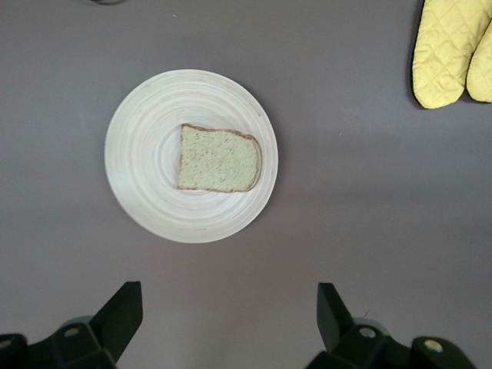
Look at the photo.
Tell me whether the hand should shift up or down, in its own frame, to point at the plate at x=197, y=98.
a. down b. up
b
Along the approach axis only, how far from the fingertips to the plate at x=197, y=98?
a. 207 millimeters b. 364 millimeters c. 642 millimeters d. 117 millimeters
b
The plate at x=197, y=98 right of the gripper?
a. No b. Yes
a
